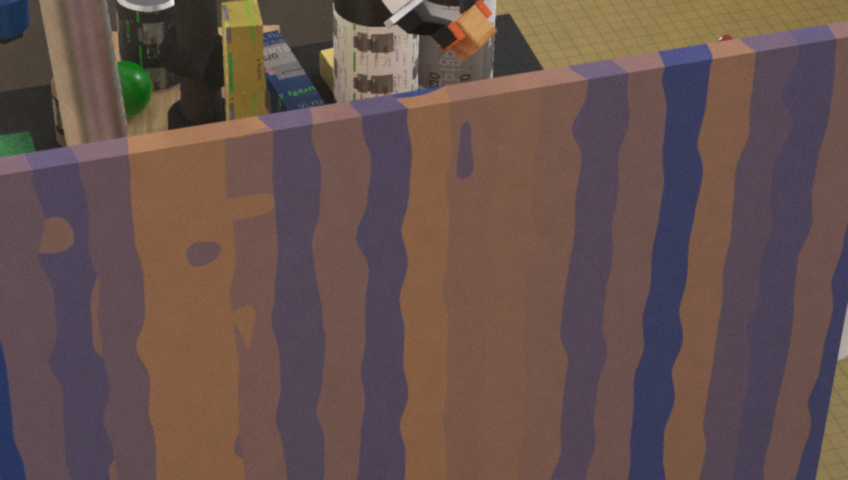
| the cube at 473,32 depth from viewpoint | 1.87 m. |
| point 500,0 or point 653,477 nearer camera | Point 653,477. |
| camera depth of point 229,11 | 2.16 m. |
| point 802,179 camera distance | 1.72 m. |
| point 193,12 camera range | 2.22 m. |
| distance between point 229,11 and the cube at 473,32 | 0.38 m. |
| Euclidean distance point 193,12 to point 189,96 | 0.11 m. |
